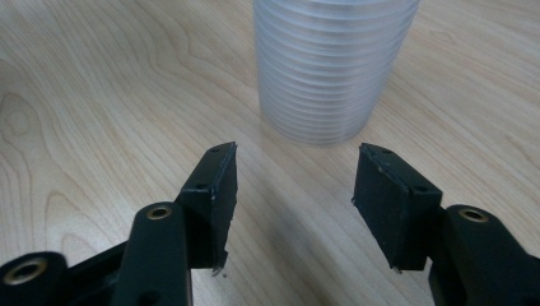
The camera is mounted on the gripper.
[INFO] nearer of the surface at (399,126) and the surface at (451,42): the surface at (399,126)
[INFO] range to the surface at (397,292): 12.0 centimetres
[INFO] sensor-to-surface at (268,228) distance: 13.6 centimetres
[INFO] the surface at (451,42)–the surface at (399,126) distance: 10.1 centimetres
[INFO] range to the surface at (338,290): 12.1 centimetres
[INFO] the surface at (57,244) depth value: 13.4 centimetres
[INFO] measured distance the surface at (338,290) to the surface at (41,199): 15.8 centimetres
